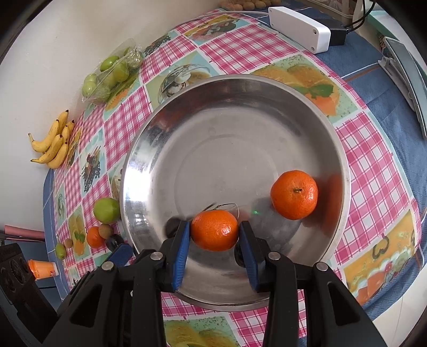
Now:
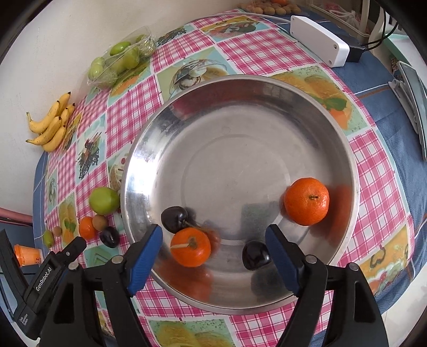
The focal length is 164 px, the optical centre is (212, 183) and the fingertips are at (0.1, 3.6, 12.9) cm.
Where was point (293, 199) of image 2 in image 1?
[277, 193]
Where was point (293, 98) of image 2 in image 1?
[273, 91]
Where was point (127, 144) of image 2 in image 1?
[124, 155]
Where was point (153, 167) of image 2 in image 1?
[148, 175]
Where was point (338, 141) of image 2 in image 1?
[323, 129]
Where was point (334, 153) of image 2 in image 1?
[320, 142]
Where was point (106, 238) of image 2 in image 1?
[114, 245]
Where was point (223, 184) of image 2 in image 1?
[212, 184]
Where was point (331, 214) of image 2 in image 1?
[323, 205]
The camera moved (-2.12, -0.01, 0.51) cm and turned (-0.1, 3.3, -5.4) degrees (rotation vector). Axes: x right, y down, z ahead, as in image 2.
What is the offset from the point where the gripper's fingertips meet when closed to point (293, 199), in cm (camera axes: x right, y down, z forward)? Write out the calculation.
Match in image 1: (277, 193)
Lens distortion: too large to triangulate
Depth by eye ≈ 12.0 cm
Right of the camera ≈ 6.5 cm
Down from the camera ≈ 1.3 cm
Offset = (right, down, depth) − fingertips = (6.5, 1.3, 12.0) − (0.1, 3.6, 12.9) = (6.4, -2.3, -0.9) cm
Would closing now pinch that exact spot? no
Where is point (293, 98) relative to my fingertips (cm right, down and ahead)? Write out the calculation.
Match in image 1: (273, 91)
Lens distortion: too large to triangulate
Depth by eye ≈ 13.5 cm
Right of the camera ≈ 8.2 cm
Down from the camera ≈ -8.6 cm
Offset = (right, down, depth) − fingertips = (8.2, -8.6, 13.5) − (0.1, 3.6, 12.9) = (8.1, -12.2, 0.6) cm
Would closing now pinch that exact spot? no
